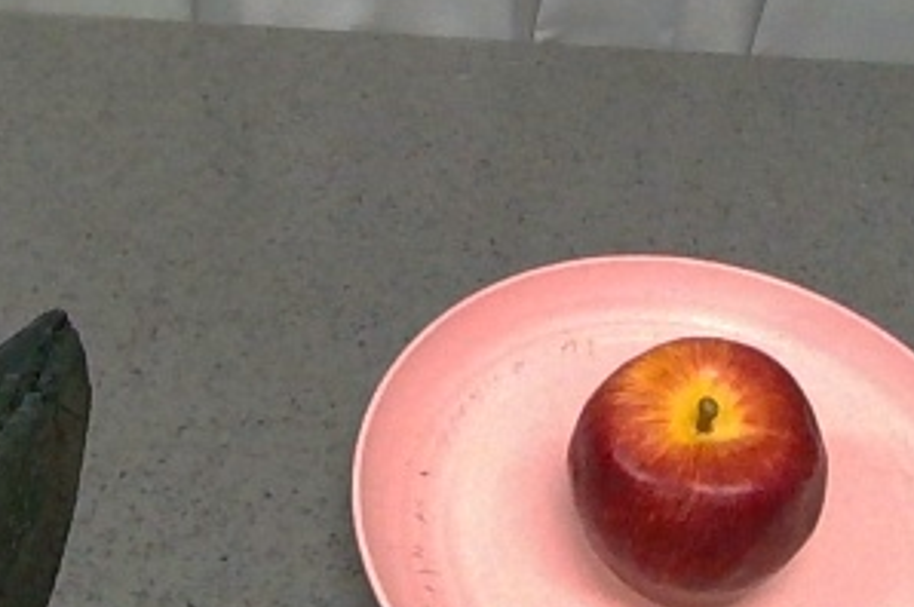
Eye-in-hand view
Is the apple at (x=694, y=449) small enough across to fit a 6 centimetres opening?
no
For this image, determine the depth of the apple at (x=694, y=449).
14.5 inches
